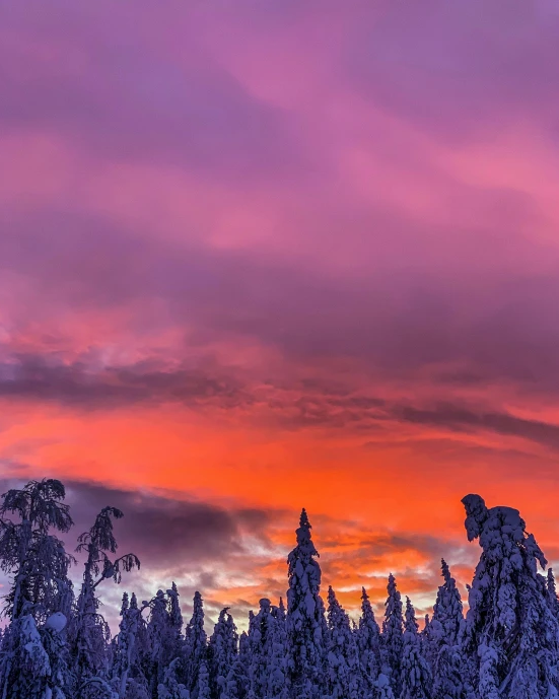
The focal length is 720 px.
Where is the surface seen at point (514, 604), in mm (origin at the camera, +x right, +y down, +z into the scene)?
(8730, 9455, 26637)

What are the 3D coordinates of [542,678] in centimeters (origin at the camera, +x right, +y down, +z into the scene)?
(957, 1199, 2615)

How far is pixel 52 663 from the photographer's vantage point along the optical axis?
19611mm

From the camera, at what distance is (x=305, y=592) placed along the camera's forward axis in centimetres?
4692

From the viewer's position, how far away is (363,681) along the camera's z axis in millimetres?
53457

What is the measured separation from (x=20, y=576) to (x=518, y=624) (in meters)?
18.2

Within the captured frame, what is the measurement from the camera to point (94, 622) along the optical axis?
2319 cm

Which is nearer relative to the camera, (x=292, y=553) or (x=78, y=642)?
(x=78, y=642)

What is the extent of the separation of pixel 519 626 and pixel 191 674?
5772cm

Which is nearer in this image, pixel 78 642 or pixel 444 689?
pixel 78 642

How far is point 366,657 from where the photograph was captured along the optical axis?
73.5 m

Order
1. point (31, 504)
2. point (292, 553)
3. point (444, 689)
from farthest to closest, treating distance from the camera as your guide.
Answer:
point (292, 553) > point (444, 689) > point (31, 504)

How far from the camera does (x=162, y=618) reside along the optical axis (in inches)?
1200

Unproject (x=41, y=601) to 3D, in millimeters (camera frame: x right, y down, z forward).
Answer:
(-6353, 6711, 19109)

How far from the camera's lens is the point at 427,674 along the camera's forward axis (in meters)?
45.7

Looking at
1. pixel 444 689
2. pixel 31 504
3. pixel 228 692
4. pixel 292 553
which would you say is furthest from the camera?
pixel 228 692

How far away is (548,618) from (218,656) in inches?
2056

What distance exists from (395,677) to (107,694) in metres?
56.1

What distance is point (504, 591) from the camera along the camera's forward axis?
2669 cm

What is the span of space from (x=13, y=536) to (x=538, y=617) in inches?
735

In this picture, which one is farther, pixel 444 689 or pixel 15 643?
pixel 444 689

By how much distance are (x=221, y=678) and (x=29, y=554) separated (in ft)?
187

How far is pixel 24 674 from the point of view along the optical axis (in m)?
19.1
